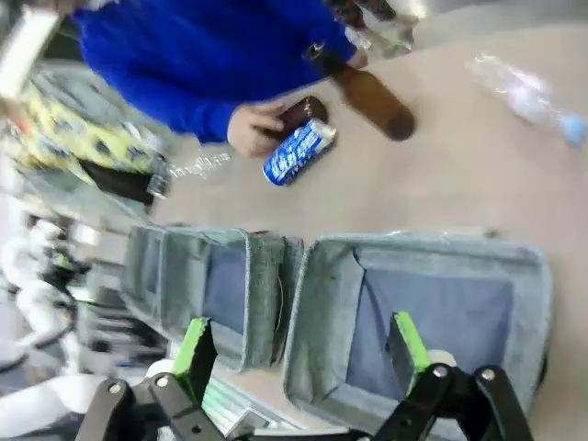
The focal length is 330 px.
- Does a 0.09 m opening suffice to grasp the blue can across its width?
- yes
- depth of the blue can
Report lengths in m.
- 0.512 m
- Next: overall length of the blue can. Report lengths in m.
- 0.135 m
